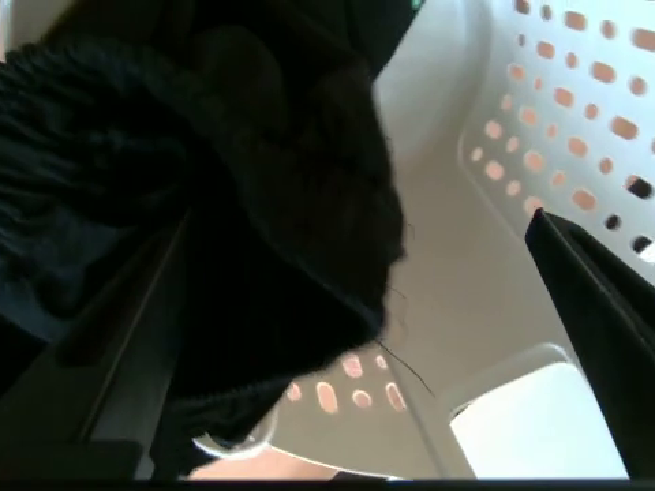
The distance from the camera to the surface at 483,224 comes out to 17.5 inches.
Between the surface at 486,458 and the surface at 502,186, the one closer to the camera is the surface at 486,458.
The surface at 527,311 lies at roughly 15.1 inches from the camera.
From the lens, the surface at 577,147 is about 15.0 inches away.
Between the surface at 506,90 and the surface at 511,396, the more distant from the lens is the surface at 506,90.
